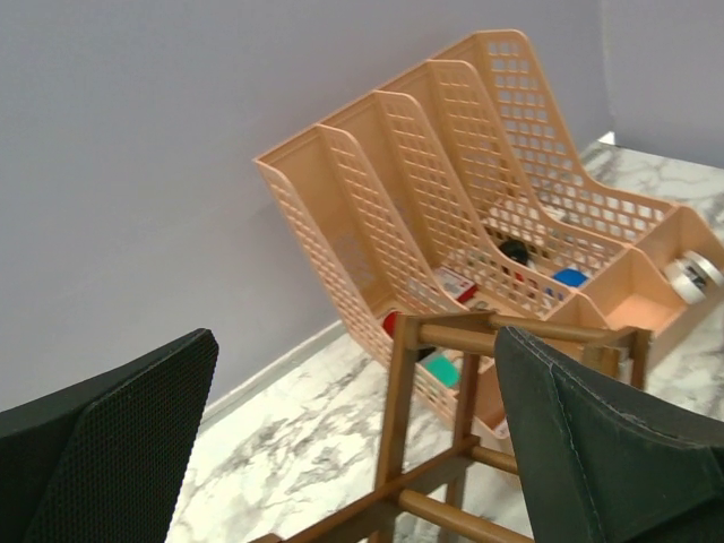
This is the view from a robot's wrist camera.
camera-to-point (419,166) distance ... 576 millimeters
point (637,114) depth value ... 776 millimeters
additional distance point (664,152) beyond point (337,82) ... 190 millimeters
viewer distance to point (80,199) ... 500 millimeters
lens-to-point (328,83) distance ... 574 millimeters
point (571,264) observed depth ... 586 millimeters
